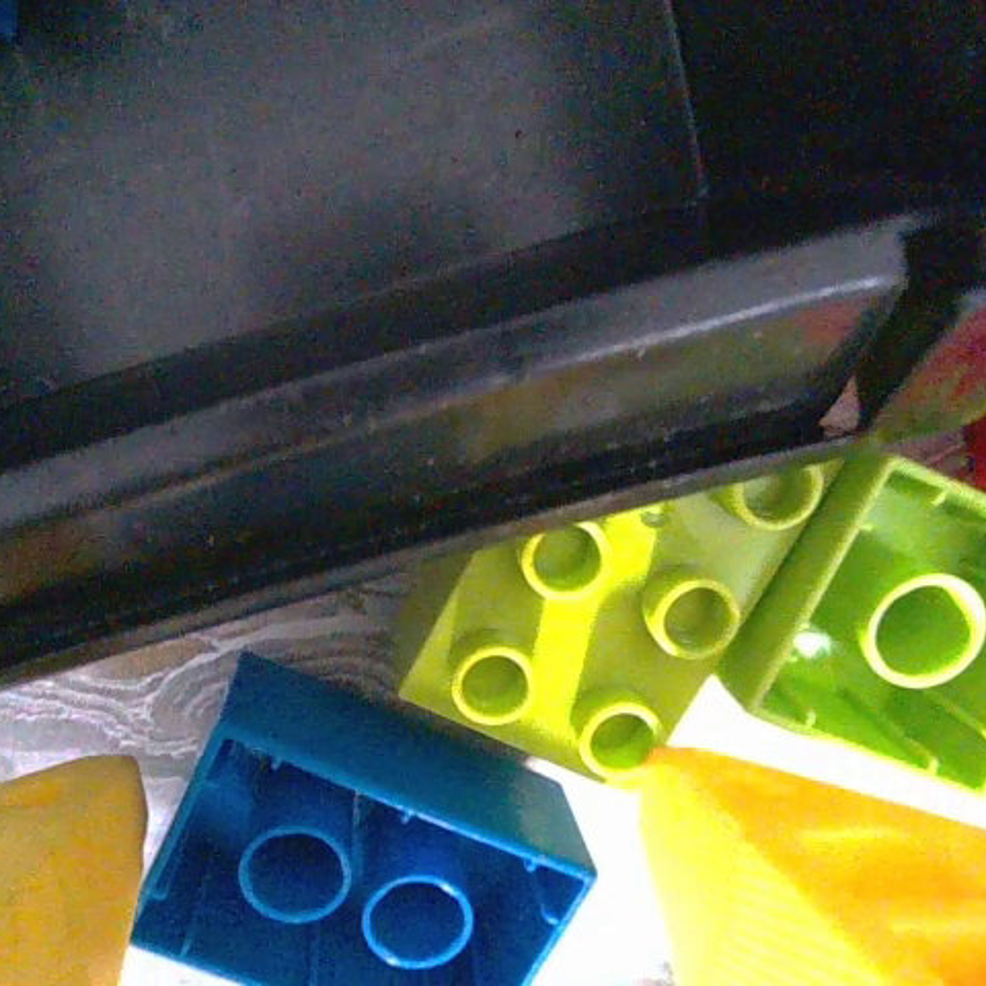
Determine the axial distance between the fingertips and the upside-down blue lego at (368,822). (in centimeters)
around 0.6 centimeters
